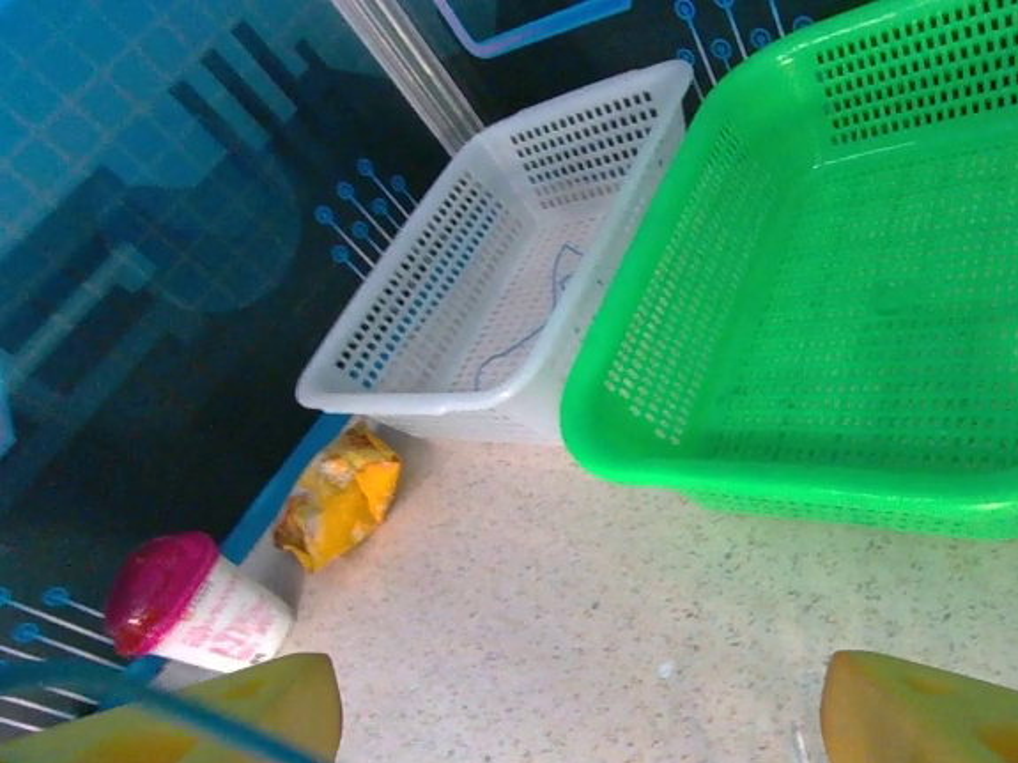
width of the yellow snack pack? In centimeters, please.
11.6 cm wide.
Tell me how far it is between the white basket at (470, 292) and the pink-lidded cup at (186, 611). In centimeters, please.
Approximately 36.5 cm.
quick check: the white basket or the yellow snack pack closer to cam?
The yellow snack pack is the nearer one.
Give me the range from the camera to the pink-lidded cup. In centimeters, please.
47.9 cm from the camera.
